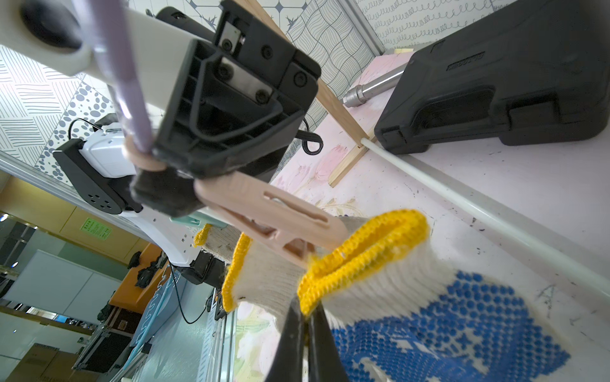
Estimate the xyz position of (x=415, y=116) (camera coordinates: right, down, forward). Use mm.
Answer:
(164, -95, 310)

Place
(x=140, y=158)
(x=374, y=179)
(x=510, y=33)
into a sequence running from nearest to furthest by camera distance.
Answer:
(x=140, y=158)
(x=510, y=33)
(x=374, y=179)

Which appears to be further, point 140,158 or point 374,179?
point 374,179

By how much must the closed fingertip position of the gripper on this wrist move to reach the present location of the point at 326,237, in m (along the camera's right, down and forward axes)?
(0.009, -0.033, -0.015)

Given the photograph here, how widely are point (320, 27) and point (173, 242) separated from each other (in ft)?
2.288

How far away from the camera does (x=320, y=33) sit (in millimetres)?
677

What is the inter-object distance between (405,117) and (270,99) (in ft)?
0.882

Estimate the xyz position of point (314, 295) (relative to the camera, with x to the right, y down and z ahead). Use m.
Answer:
(0.004, 0.037, 0.078)

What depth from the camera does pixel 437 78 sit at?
0.307 metres

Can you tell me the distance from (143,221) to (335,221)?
42.9cm

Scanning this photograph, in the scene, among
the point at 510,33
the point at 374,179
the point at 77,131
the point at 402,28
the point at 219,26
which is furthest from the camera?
the point at 77,131

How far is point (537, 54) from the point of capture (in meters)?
0.212

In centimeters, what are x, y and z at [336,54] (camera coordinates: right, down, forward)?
(11.5, -40.9, 71.1)

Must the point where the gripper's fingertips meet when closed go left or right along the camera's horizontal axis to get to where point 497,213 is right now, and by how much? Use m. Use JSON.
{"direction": "right", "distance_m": 0.204}

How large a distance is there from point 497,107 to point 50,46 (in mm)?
343

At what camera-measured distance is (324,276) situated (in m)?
0.079

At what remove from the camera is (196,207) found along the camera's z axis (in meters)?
0.072

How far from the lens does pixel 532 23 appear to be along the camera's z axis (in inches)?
9.33

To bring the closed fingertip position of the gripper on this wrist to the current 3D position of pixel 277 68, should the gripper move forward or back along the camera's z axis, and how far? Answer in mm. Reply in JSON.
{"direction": "forward", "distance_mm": 26}

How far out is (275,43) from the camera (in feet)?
0.392

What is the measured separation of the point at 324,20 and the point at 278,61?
69.0cm

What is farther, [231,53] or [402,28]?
[402,28]

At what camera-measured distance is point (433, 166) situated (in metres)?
0.312

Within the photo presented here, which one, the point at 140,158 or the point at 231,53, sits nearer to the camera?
the point at 140,158

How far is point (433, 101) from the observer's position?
0.296 m

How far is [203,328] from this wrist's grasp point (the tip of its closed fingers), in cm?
60.3

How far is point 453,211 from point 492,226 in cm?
4.1
